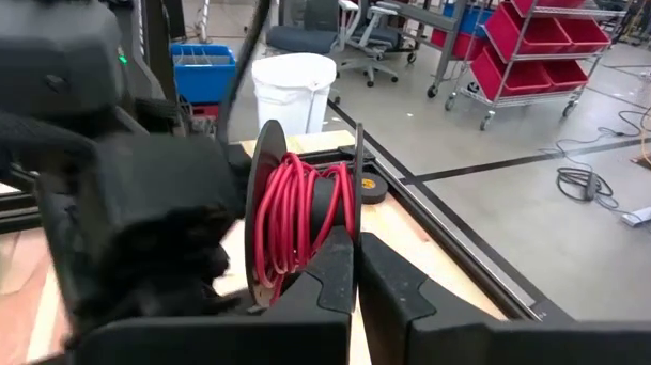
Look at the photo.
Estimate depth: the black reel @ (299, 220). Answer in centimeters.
approx. 12.1 cm
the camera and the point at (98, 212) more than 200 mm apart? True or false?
false
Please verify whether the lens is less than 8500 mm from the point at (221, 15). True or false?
true
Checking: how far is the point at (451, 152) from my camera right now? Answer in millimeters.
approx. 2534 mm
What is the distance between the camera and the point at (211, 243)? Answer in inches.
approx. 5.7 in
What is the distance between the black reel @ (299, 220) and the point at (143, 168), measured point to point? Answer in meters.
approx. 0.057 m
